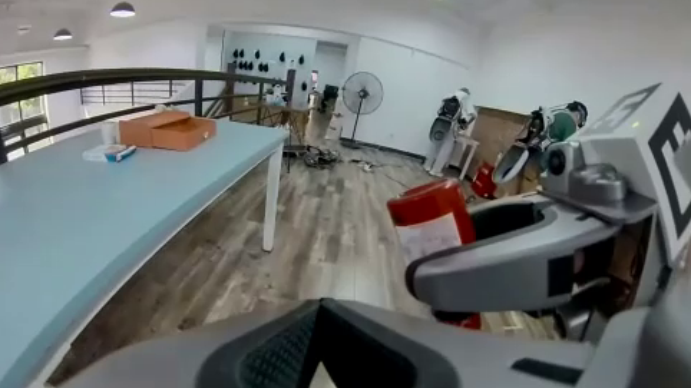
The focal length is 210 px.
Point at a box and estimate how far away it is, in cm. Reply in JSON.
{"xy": [169, 125], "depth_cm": 66.0}
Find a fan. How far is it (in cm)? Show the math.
Location: (361, 92)
Opposite edges: (347, 108), (382, 100)
Size in the image = √((382 - 347)² + (108 - 100)²) = 36 px
Real size ≈ 70.6 cm
Distance from the camera = focal length · real size / size in the image = 210 · 70.6 / 36 = 411.8 cm
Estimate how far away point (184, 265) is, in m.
1.10
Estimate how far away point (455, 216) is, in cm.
10.7
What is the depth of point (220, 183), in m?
0.49
